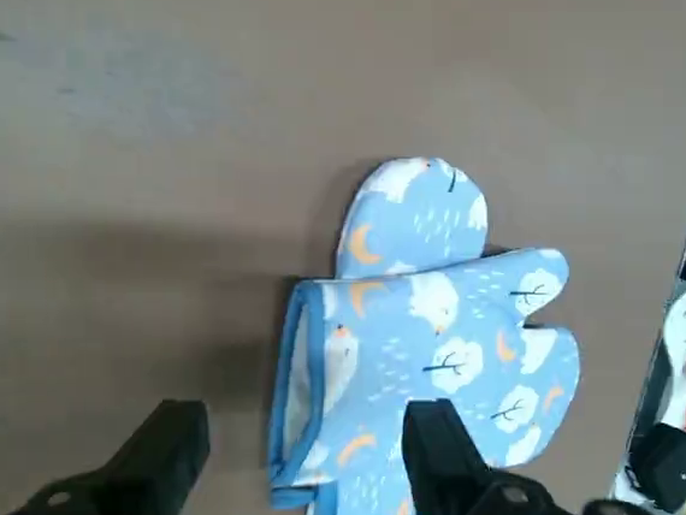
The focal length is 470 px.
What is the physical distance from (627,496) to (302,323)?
1.946 m

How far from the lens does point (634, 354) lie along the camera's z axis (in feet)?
1.471

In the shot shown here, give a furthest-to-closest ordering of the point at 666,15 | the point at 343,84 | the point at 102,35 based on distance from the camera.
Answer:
the point at 666,15 > the point at 343,84 > the point at 102,35

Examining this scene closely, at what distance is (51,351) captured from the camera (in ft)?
0.779

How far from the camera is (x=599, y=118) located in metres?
0.371

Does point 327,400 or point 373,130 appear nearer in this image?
point 327,400

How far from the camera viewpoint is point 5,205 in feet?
0.714

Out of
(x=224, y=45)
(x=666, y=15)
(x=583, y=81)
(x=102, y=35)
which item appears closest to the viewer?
(x=102, y=35)

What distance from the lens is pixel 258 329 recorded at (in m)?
0.283

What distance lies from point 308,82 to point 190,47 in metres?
0.066

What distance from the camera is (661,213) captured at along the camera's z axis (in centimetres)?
42.6

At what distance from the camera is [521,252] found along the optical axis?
0.325 meters

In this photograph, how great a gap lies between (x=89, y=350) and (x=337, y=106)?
19.5 centimetres

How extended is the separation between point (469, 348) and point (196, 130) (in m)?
0.214

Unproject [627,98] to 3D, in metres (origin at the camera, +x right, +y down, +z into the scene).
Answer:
(0.231, -0.130, 0.379)

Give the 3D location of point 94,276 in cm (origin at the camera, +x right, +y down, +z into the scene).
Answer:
(-12.9, 1.0, 23.9)

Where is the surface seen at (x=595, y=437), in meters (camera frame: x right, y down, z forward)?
(0.246, 0.175, 0.448)

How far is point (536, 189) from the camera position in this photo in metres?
0.356

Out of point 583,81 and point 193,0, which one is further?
point 583,81

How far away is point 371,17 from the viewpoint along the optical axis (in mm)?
277

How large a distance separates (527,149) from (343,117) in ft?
0.495

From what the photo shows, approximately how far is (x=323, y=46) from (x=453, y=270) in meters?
0.158
